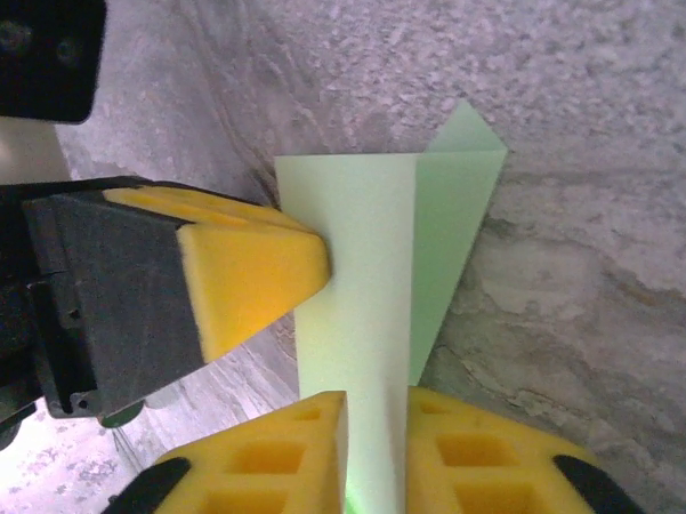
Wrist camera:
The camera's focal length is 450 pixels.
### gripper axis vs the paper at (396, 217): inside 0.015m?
No.

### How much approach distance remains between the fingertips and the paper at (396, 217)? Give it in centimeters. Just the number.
2.5

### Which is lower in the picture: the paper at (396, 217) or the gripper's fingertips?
The gripper's fingertips.

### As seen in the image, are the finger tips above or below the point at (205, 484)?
Above.

